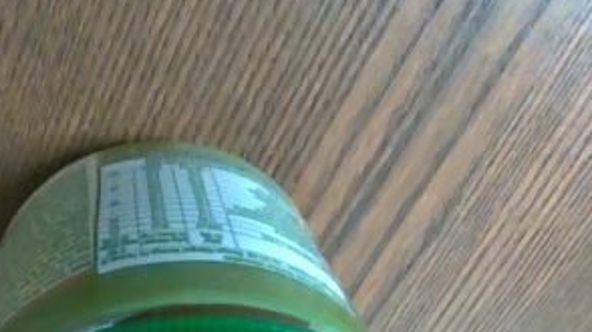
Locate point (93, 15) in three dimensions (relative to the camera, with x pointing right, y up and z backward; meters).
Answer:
(-0.037, 0.028, -0.117)

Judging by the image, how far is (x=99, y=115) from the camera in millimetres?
124

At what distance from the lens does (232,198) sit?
10.9cm

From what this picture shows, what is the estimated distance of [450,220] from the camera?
155 mm

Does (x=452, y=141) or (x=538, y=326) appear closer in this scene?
(x=452, y=141)

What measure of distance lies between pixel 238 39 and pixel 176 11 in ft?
0.043

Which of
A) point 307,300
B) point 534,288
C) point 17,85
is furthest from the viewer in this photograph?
point 534,288

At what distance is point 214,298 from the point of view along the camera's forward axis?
0.079 meters

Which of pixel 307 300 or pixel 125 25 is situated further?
pixel 125 25

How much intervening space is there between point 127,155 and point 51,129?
17 mm

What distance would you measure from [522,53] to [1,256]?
111 millimetres

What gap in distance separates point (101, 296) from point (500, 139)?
0.101 metres

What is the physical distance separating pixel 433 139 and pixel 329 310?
2.62 inches

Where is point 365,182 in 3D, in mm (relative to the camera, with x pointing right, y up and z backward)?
(14, -4, -145)

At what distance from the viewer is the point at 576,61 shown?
147mm

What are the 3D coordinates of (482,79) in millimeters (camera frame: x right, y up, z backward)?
(38, 18, -143)

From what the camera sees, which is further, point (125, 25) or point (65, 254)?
point (125, 25)

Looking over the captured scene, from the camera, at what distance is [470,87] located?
14.3 centimetres

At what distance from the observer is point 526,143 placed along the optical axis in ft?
0.498

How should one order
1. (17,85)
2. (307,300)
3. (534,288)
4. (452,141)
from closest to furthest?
1. (307,300)
2. (17,85)
3. (452,141)
4. (534,288)

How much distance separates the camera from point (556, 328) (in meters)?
0.177

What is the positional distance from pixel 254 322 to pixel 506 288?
10.7 cm

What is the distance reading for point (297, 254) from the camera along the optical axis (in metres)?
0.101
